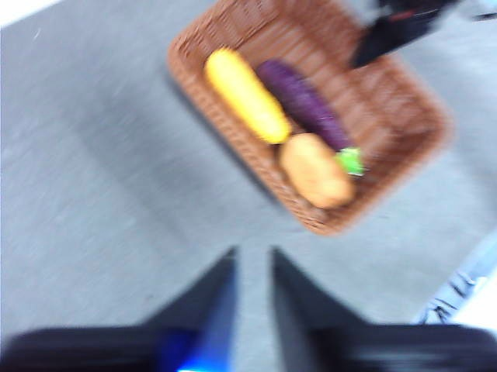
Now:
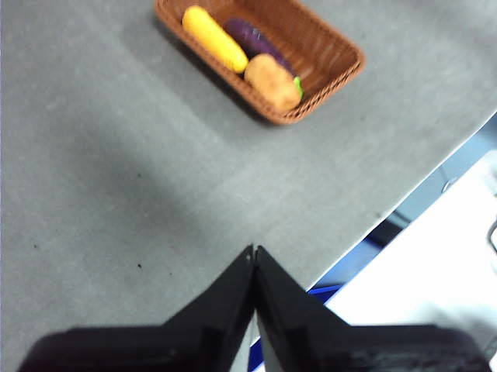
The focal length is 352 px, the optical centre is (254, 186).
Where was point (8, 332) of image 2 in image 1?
out of view
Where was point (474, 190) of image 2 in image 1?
out of view
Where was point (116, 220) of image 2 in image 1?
hidden
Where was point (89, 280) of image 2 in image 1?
out of view
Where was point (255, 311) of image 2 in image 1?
on the gripper
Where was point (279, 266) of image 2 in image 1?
on the gripper
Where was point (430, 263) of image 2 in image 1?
out of view
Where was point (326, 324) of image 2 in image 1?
on the gripper
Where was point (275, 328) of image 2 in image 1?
on the gripper
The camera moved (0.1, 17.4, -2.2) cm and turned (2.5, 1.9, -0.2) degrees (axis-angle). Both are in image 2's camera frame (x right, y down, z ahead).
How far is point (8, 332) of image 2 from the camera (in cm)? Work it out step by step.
Match in image 1: out of view, so can't triangulate
Depth by eye ≈ 37.8 cm
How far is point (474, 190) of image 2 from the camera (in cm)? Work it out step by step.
Match in image 1: out of view, so can't triangulate
Depth by eye ≈ 52.0 cm
